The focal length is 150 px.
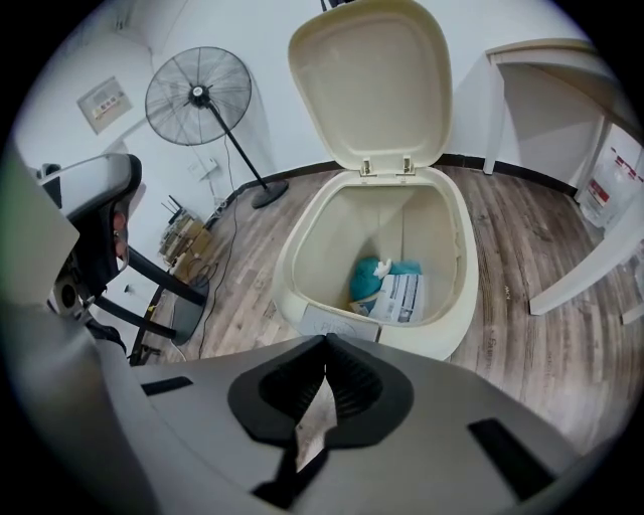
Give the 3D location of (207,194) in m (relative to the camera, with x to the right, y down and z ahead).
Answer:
(-1.430, -0.786, 1.522)

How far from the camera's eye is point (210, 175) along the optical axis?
4.845 ft

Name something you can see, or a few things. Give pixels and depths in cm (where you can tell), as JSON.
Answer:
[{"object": "white printed packet", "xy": [405, 297], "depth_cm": 36.4}, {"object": "pale notice", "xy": [104, 102]}, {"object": "small grey plaque", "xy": [340, 325]}]

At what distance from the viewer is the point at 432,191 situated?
0.630 ft

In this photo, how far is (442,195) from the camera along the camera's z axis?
17.2 cm

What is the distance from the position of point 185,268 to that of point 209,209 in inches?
31.99

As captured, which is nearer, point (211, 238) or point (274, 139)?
point (274, 139)

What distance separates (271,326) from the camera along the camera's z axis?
2.030ft

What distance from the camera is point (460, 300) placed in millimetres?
100

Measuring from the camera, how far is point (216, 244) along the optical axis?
1.259 meters

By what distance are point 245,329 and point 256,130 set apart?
1.631 m

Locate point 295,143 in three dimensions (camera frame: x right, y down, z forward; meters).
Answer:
(-0.254, -1.008, 1.135)

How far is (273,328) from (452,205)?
27.64 inches

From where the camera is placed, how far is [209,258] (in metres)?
1.178

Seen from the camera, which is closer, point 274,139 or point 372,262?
point 372,262

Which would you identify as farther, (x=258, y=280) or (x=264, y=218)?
(x=264, y=218)

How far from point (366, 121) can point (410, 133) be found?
65 mm

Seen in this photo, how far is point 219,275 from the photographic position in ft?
3.205
